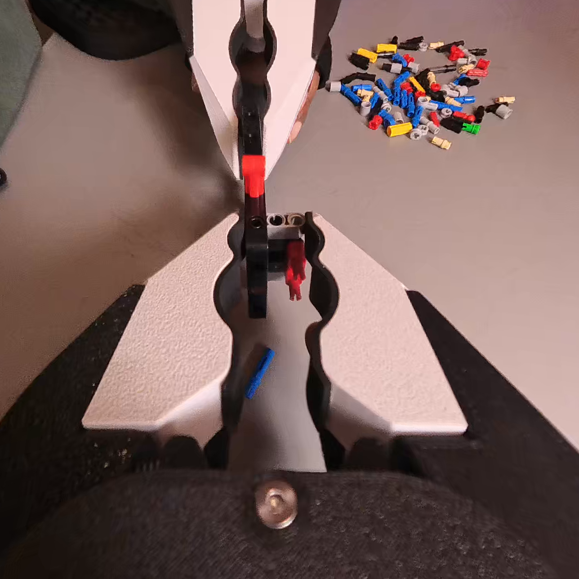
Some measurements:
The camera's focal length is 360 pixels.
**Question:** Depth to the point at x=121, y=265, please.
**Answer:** Roughly 20.2 cm from the viewpoint.

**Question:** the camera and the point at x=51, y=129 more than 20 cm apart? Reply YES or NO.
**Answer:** YES

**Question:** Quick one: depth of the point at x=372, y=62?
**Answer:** 28.9 cm or so.

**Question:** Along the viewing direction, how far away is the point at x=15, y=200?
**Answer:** Around 22.0 cm.

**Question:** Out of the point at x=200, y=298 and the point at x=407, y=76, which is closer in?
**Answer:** The point at x=200, y=298 is nearer.

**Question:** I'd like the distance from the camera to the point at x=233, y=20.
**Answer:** Its depth is about 16.7 cm.

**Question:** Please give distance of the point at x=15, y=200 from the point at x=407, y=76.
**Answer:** Best guess: 30.0 cm.

